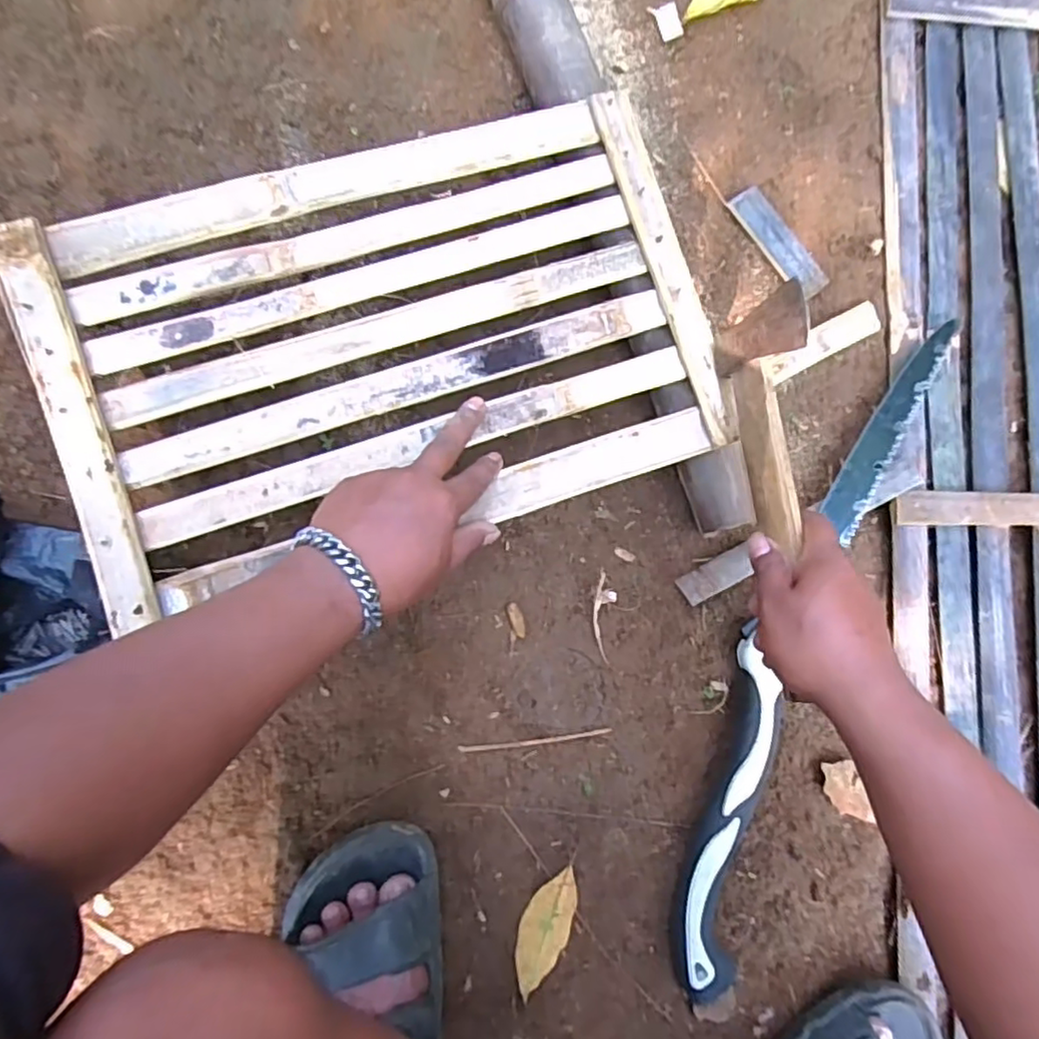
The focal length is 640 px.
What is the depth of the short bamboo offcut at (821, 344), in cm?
56.4
